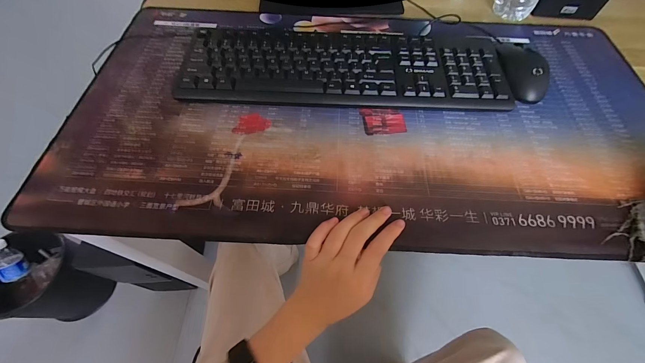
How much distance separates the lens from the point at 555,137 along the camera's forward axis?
0.352 metres

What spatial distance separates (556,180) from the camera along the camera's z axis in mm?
321

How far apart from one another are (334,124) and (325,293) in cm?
20.1

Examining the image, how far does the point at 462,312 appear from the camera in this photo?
0.875m

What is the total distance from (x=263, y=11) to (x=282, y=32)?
0.351ft

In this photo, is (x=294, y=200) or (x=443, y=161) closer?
(x=294, y=200)

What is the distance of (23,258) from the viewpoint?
78.7 centimetres

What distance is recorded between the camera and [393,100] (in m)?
0.365

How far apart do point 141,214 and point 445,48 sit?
0.442m

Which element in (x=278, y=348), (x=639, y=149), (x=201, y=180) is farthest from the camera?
(x=639, y=149)

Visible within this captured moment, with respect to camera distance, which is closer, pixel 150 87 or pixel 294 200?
pixel 294 200

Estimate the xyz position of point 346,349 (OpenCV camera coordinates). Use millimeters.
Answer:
(73, 517, 857)

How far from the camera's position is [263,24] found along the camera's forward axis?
0.465m

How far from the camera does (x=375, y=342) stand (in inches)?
33.79

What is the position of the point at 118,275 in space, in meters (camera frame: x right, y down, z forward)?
(-0.492, 0.226, 0.672)

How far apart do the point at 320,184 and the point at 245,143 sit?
10.7 cm

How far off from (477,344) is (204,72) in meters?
0.662

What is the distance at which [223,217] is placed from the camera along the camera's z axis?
0.949 feet

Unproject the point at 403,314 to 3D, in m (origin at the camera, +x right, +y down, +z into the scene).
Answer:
(0.255, 0.417, 0.874)

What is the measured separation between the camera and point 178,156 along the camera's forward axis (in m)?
0.326

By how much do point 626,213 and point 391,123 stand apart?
0.888 feet

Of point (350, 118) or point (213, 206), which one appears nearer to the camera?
point (213, 206)

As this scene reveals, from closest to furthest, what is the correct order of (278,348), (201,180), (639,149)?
(278,348) → (201,180) → (639,149)
